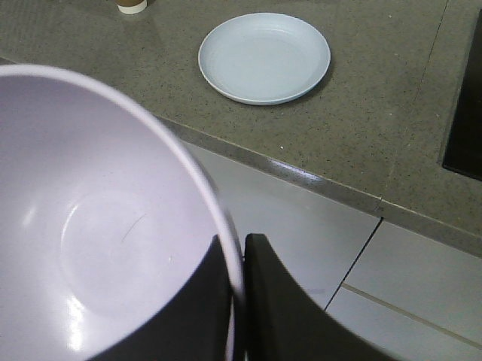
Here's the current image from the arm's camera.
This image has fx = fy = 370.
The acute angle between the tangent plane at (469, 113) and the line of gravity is 89°.
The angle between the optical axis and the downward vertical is 32°.
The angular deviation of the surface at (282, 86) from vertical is 87°.
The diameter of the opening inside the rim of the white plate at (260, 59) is 212 mm.
